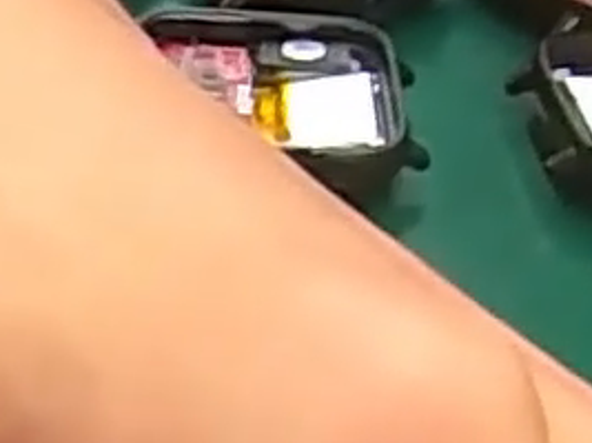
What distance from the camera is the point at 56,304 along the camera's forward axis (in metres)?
0.102

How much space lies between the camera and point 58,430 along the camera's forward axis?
3.88 inches

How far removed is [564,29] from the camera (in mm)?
242

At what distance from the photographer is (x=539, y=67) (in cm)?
23.6

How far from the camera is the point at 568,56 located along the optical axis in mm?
239
